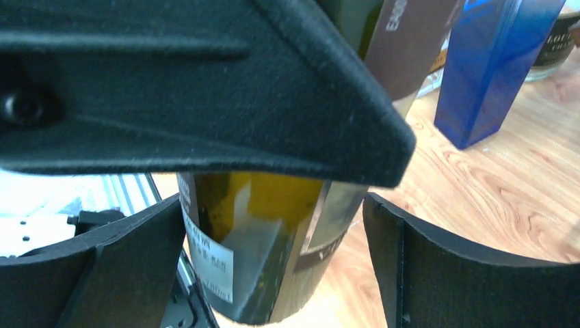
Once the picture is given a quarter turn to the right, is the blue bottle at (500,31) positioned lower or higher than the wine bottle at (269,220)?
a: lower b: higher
a
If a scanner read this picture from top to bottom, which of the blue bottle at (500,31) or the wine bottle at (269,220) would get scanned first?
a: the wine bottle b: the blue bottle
b
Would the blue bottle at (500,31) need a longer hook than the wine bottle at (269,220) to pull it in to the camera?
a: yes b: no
a
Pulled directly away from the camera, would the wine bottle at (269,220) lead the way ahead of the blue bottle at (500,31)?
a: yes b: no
b
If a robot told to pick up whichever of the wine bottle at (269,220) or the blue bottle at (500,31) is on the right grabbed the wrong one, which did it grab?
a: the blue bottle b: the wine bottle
b
